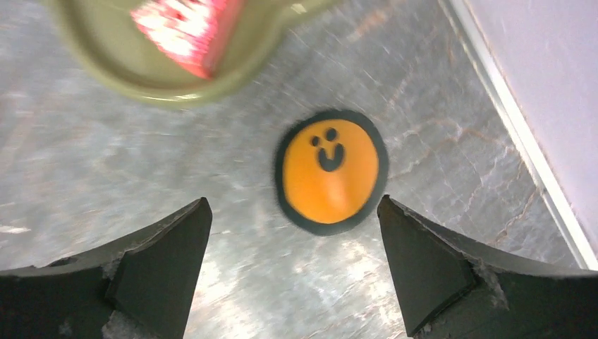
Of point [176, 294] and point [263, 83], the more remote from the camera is point [263, 83].
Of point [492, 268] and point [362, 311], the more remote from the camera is point [362, 311].
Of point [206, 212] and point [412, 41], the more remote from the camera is point [412, 41].
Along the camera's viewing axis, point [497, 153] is 21.8 centimetres out.
